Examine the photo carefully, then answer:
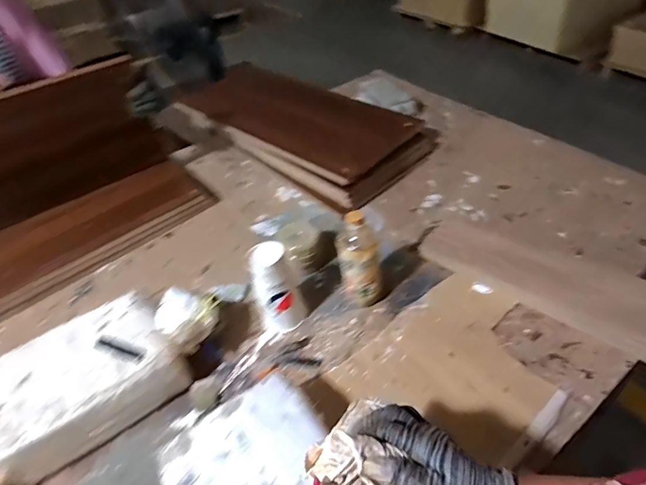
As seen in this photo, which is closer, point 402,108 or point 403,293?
point 403,293

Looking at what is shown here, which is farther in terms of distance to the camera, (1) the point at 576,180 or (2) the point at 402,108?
(2) the point at 402,108

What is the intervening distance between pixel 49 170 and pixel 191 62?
3.073 feet

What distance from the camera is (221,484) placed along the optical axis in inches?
20.38

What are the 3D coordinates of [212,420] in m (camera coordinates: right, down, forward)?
(-0.150, 0.244, 0.592)

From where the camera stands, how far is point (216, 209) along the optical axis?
1130mm

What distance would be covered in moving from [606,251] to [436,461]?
0.717m

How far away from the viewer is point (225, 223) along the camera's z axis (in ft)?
3.542

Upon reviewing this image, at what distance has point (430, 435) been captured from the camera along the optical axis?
387 mm

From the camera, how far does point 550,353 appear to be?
67.3cm

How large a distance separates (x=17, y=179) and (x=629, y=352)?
1491 millimetres

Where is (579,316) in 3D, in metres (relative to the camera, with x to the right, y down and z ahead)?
(0.445, 0.128, 0.688)

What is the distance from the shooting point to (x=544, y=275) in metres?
0.761

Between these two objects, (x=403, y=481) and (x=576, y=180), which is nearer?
(x=403, y=481)

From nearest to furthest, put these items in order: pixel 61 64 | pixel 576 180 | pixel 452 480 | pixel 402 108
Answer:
1. pixel 452 480
2. pixel 576 180
3. pixel 61 64
4. pixel 402 108

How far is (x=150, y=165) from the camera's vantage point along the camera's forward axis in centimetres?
127.5

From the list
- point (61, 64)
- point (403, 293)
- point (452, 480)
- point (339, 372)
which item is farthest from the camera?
point (61, 64)

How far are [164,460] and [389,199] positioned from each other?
0.743 metres

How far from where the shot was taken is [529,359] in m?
0.674

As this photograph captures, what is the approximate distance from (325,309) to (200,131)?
2.340ft

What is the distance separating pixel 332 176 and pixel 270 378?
547mm

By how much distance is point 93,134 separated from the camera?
1.234 metres

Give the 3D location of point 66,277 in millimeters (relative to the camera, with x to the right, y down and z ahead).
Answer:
(-585, 80, 1021)
